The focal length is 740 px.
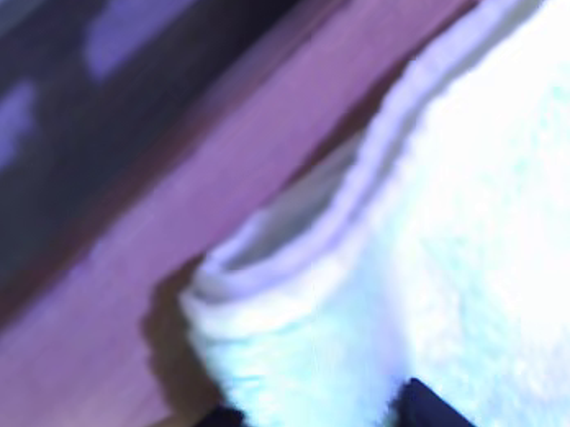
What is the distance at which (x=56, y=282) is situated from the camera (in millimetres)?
115

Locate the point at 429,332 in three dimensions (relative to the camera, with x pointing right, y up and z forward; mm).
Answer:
(27, -22, 137)

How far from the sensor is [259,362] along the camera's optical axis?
11.0cm

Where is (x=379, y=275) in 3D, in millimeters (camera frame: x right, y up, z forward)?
(16, -10, 123)

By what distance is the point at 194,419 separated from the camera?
0.129 m

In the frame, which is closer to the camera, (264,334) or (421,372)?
(264,334)

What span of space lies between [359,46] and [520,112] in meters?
0.036

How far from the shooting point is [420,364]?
0.134 meters

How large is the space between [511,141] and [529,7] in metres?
0.029

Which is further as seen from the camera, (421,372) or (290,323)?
(421,372)

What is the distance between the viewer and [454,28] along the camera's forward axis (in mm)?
157

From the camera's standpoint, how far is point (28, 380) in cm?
11.2

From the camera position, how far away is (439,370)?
0.139 meters

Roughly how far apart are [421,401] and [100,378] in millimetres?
51

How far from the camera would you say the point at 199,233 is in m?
0.127

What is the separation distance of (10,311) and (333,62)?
7.2cm

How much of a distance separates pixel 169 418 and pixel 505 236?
0.251 feet

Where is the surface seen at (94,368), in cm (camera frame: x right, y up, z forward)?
(-3.0, -2.5, 11.8)

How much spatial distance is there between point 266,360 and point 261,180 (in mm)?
37

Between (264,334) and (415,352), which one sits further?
(415,352)

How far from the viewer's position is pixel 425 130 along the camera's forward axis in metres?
0.136
